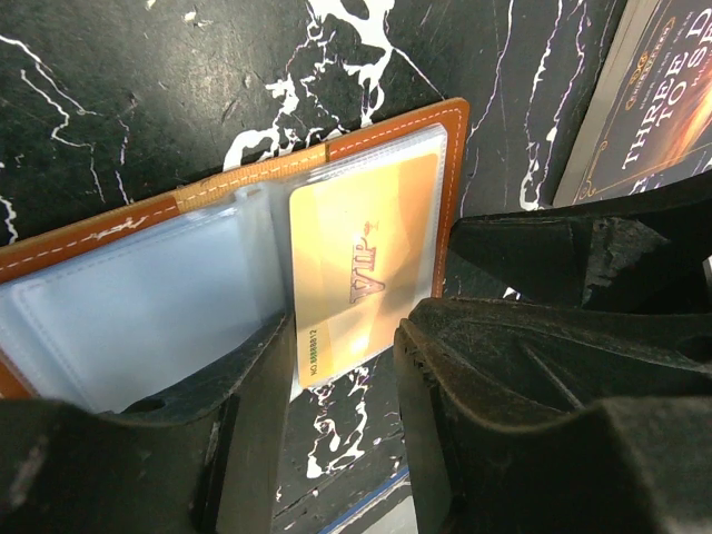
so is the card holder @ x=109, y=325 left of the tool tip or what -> Yes
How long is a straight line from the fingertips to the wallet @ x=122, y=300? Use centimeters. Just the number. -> 6.9
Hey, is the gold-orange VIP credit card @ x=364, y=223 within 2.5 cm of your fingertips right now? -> No
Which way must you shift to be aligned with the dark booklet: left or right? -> right
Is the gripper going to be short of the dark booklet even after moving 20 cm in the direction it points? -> No
